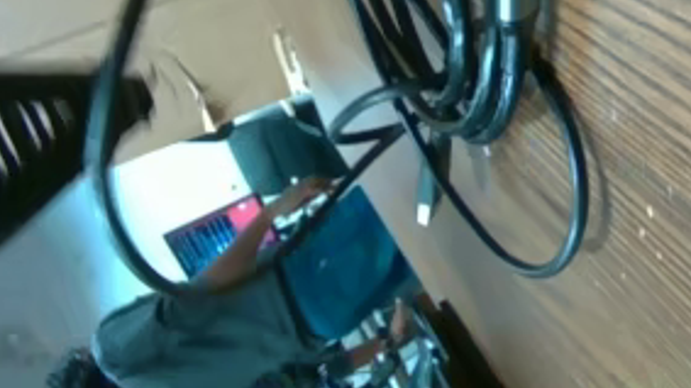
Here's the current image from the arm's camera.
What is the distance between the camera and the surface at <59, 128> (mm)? Depth: 241 millimeters.
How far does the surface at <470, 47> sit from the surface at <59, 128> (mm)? Best guess: 120 millimeters.
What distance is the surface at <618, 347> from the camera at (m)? I'd estimate 0.224 meters.
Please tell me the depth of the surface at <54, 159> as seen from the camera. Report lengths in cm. That's 24.0 centimeters.
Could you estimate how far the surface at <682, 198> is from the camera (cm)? 14.4 centimeters, roughly.
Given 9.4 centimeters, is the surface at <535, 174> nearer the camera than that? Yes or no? No.
